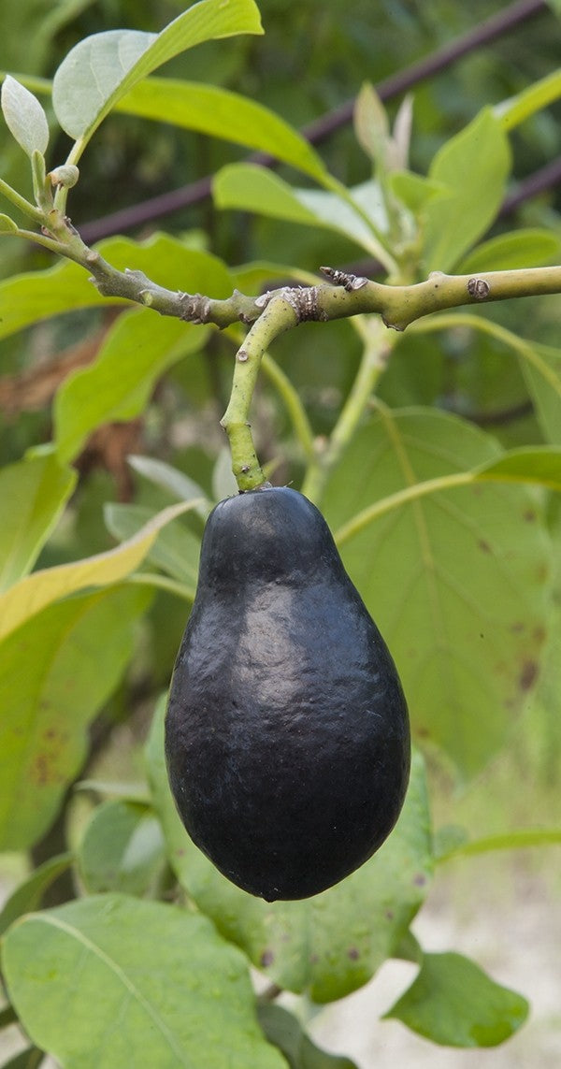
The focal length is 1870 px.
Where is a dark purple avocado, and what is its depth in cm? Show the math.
Pixel: (284, 705)
Opposite edges: (266, 491), (300, 895)
Size in pixels = sqrt((300 - 266)^2 + (895 - 491)^2) = 405 px
Physical size: about 13.0 cm
Depth = focal length * physical size / size in pixels = 1870 * 13.0 / 405 = 60.0 cm
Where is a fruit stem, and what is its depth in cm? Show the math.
Pixel: (246, 386)
Opposite edges: (239, 491), (269, 300)
Size in pixels = sqrt((269 - 239)^2 + (491 - 300)^2) = 193 px
Physical size: about 5.9 cm
Depth = focal length * physical size / size in pixels = 1870 * 5.9 / 193 = 57.2 cm
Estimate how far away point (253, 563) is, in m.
0.62
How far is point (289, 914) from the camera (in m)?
0.80
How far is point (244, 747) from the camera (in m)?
0.59
